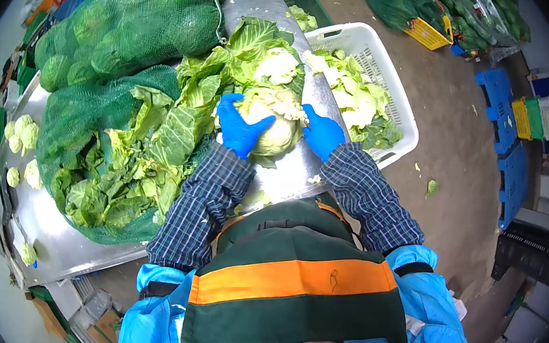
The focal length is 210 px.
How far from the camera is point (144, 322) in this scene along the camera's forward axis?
0.130m

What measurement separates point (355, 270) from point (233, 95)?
1.196 ft

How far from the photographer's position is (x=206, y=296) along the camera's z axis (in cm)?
18.5

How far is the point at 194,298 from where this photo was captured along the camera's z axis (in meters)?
0.185

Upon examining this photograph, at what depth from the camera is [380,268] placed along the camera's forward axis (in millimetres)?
196

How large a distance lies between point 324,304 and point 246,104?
1.207 feet

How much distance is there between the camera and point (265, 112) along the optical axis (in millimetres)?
410

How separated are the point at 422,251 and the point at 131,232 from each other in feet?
2.182

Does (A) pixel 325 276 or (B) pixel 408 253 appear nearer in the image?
(A) pixel 325 276

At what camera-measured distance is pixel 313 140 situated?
410mm

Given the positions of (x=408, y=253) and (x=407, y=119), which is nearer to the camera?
(x=408, y=253)

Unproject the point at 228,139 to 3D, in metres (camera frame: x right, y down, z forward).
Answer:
(-0.088, -0.062, 0.389)

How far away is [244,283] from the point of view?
18.7cm

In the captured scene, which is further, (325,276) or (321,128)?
(321,128)

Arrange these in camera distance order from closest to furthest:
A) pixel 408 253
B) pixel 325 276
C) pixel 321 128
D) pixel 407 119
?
pixel 325 276, pixel 408 253, pixel 321 128, pixel 407 119

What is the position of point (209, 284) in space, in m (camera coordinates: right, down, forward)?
(-0.073, 0.126, 0.201)

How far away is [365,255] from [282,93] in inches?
13.03

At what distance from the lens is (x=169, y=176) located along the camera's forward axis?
1.640 feet

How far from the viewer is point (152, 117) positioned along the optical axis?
1.553 ft

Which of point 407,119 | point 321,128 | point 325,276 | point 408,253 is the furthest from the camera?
point 407,119

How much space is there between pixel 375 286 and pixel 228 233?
348 millimetres

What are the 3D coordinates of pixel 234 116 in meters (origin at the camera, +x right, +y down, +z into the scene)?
(-0.076, -0.106, 0.389)

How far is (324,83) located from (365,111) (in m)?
0.328
